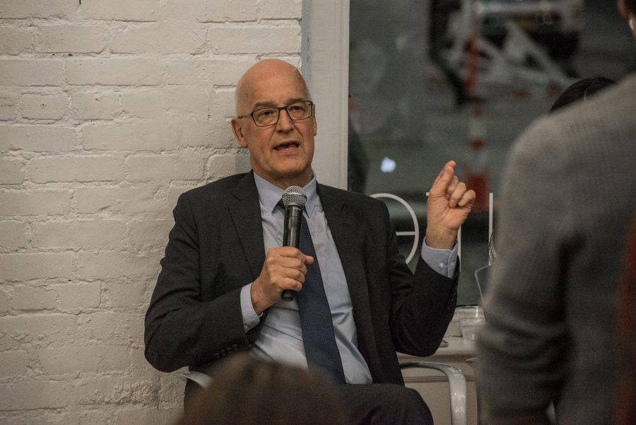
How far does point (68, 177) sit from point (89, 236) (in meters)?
0.20

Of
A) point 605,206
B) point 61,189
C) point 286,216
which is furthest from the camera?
point 61,189

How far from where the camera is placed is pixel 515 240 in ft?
6.59

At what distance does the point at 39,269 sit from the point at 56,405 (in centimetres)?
45

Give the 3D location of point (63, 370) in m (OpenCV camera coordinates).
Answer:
(-0.81, 0.50, 5.16)

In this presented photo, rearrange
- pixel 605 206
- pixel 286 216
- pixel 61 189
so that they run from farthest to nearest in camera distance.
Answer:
pixel 61 189 > pixel 286 216 > pixel 605 206

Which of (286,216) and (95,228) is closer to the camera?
(286,216)

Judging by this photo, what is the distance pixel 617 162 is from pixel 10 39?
10.9ft

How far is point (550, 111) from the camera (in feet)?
14.2

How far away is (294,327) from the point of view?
4.53 m

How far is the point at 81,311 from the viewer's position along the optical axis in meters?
5.14

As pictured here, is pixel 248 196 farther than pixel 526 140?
Yes

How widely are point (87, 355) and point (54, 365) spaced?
0.11 metres

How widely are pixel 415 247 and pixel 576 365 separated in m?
3.77

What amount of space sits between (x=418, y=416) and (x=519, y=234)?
2.18 m

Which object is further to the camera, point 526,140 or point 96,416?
point 96,416

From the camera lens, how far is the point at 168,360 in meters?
4.37

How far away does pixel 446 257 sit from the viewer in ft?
14.6

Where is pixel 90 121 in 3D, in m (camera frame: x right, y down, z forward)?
(-0.71, -0.28, 5.04)

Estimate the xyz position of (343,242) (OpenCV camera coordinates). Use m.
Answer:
(0.07, 0.09, 4.78)

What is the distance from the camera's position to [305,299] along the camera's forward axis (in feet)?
14.8

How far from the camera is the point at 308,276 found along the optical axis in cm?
458

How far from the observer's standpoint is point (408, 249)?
19.1 feet
